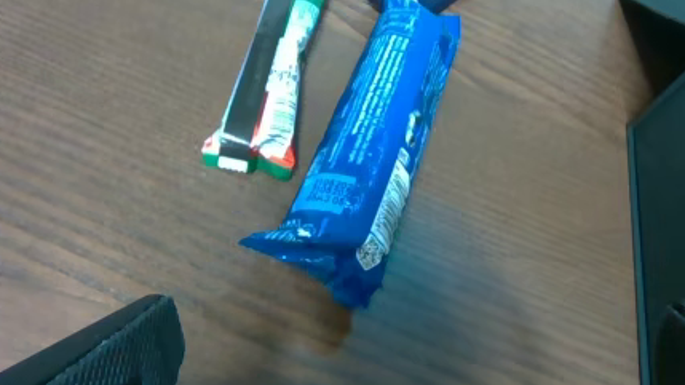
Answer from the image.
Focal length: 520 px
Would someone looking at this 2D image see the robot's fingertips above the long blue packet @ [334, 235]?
no
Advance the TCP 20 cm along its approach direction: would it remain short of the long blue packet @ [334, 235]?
no
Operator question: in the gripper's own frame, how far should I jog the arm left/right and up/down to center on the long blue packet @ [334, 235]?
2.8 cm left; 3.9 cm down
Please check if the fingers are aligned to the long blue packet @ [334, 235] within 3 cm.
no
